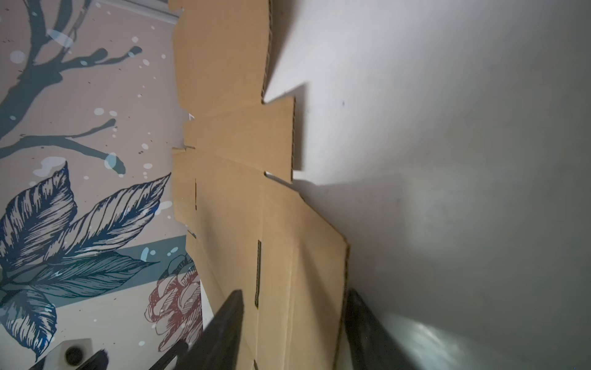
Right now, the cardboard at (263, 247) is 7.4 cm from the gripper tips.
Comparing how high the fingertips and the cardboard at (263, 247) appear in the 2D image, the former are lower.
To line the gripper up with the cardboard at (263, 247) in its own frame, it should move 2.5 cm to the left and 2.9 cm down.
